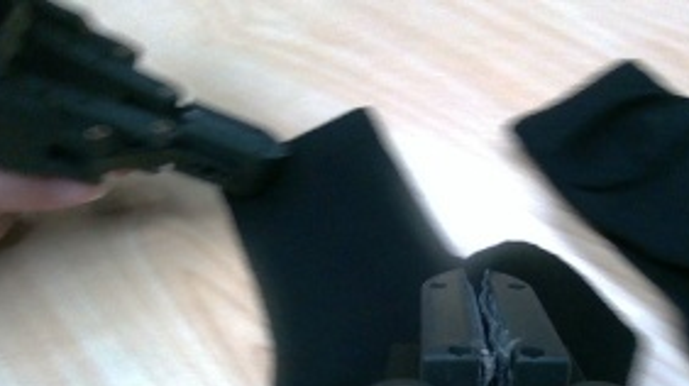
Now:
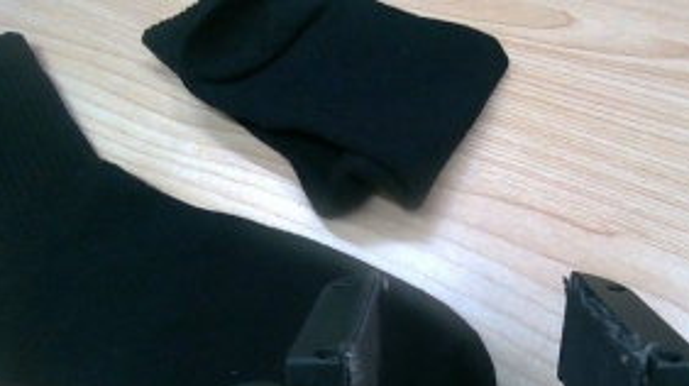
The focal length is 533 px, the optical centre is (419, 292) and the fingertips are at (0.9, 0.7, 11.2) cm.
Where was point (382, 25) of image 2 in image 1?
out of view
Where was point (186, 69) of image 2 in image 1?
[555, 168]
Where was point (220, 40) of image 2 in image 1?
[590, 142]
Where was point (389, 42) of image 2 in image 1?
out of view
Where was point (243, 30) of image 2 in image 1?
[619, 138]
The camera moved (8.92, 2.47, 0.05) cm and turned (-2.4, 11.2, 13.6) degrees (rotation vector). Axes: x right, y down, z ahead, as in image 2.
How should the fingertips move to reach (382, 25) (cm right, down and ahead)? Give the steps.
Same point in image 1: out of view, so can't triangulate
Estimated depth ≈ 21.1 cm
Right of the camera = (x − centre x) × depth / focal length = (382 − 419) × 21.1 / 533 = -1.5 cm
Down from the camera = (y − centre y) × depth / focal length = (25 − 292) × 21.1 / 533 = -10.6 cm
From the fingertips = (right, down, depth) − fingertips = (-1.5, -10.6, 21.1) − (0.9, 0.7, 11.2) = (-2.4, -11.3, 9.9) cm
If I closed now, would that point be between the fingertips? no
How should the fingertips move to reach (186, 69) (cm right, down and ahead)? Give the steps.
Same point in image 1: (555, 168)
Lens distortion: small
Without the rotation = (555, 168) rotated by (2.4, -11.2, -13.6) degrees = (415, 132)
Disparity in x = 415 − 186 = 229 px
Pixels from centre = 415 − 419 = -4 px
Depth = (focal length × move right − pixels from centre × move ahead) / disparity = (533 × 8.92 − (-4) × 0.05) / 229 = (4754.36 − (-0.2)) / 229 = 4754.56 / 229 = 20.8 cm
Right of the camera = (x − centre x) × depth / focal length = (186 − 419) × 20.8 / 533 = -9.1 cm
Down from the camera = (y − centre y) × depth / focal length = (69 − 292) × 20.8 / 533 = -8.7 cm
From the fingertips = (right, down, depth) − fingertips = (-9.1, -8.7, 20.8) − (0.9, 0.7, 11.2) = (-10.0, -9.4, 9.6) cm
If I closed now, would that point be between the fingertips? no
